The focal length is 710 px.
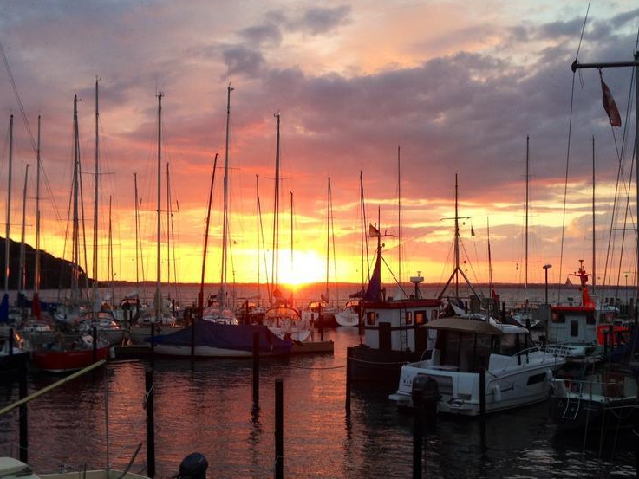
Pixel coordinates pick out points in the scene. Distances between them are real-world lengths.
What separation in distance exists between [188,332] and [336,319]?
115 ft

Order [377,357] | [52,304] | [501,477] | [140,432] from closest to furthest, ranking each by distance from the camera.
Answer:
[501,477] < [140,432] < [377,357] < [52,304]

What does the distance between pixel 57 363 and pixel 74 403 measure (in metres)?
8.59

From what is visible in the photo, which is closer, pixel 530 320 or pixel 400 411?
pixel 400 411

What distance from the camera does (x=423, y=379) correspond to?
25811 millimetres

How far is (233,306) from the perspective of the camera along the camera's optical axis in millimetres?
72791

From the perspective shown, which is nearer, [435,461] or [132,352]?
[435,461]

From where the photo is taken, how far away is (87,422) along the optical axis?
26.1 meters

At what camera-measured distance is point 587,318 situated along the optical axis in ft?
138

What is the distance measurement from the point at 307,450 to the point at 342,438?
2.09 m

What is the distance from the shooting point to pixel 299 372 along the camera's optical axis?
4175 cm

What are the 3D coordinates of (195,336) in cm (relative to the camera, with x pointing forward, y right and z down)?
(4496, -787, 618)

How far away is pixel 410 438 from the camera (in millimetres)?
23859

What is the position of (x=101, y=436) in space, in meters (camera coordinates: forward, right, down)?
(23.68, -7.31, 6.65)

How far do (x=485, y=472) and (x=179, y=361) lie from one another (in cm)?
2854

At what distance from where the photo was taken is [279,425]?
56.7 ft

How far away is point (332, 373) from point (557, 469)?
21.9 metres

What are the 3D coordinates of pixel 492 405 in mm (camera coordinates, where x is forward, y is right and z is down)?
(26691, 6500, 6280)

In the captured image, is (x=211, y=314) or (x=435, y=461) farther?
(x=211, y=314)

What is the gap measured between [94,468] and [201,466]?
4.95m

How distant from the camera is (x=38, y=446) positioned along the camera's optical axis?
2199 cm

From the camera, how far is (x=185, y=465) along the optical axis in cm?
1593

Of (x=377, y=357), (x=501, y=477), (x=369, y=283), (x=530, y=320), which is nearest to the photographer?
(x=501, y=477)
